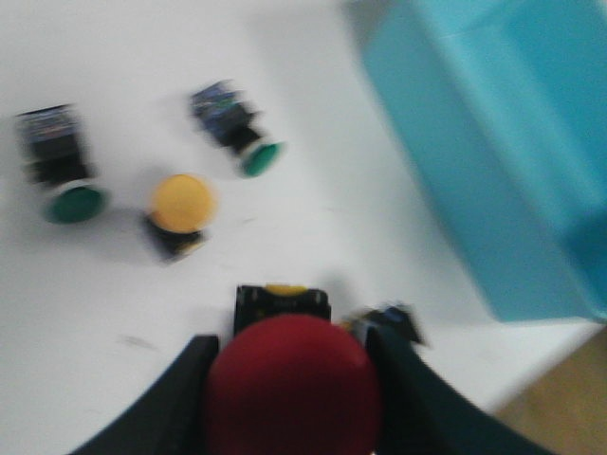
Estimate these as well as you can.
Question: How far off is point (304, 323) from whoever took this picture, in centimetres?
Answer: 9.8 centimetres

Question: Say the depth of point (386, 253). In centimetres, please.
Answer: 40.9 centimetres

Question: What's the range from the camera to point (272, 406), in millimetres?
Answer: 86 millimetres

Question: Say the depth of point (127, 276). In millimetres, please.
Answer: 328 millimetres

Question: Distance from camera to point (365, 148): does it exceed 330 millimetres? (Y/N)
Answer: Y

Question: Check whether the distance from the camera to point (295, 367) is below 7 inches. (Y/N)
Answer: Y

